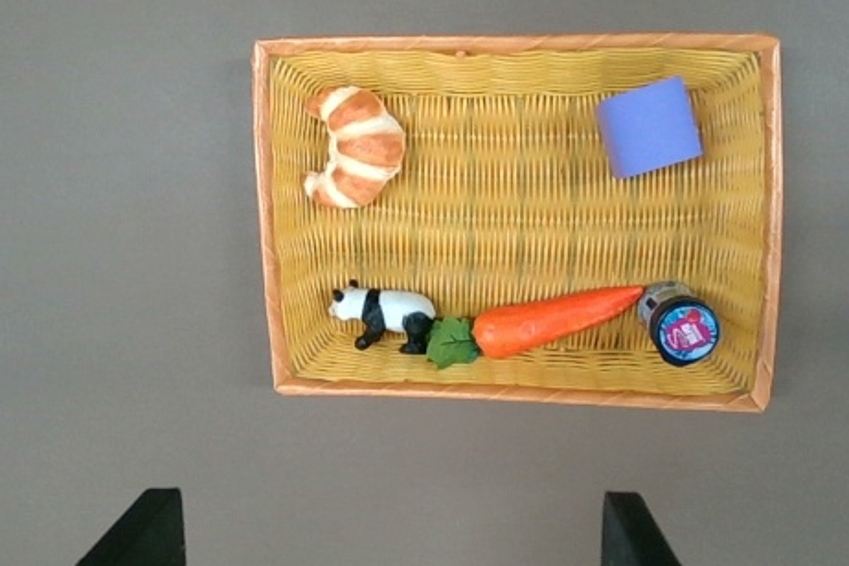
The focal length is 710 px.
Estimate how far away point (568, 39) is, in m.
0.527
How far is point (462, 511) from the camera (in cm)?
65.1
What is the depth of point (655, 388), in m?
0.564
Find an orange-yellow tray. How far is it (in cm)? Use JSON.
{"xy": [517, 52], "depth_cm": 53.7}
